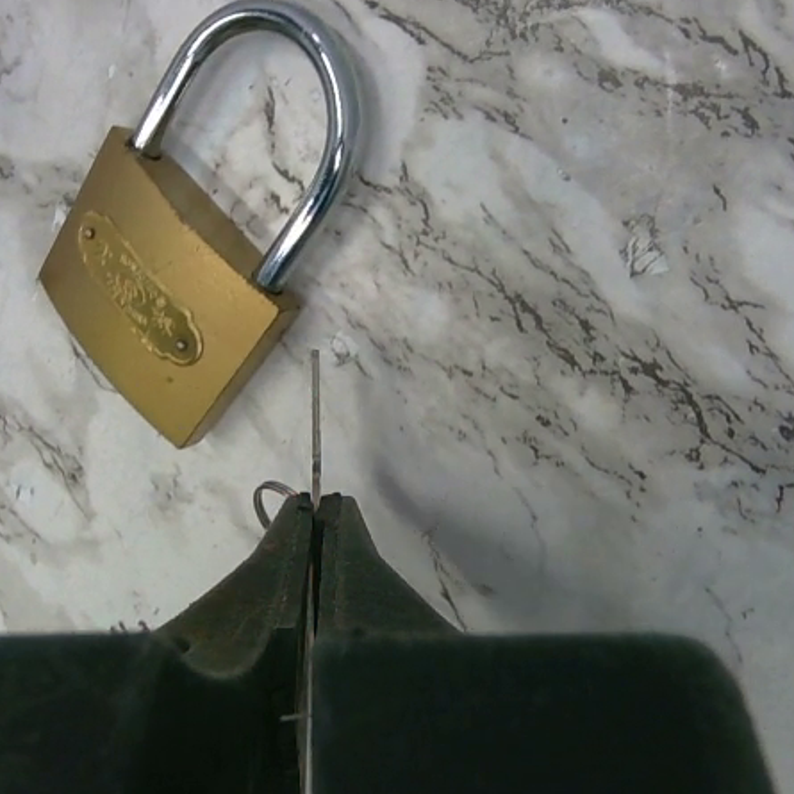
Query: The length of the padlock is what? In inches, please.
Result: Around 3.9 inches long.
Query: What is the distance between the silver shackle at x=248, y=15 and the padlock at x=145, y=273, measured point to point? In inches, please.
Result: Best guess: 2.5 inches.
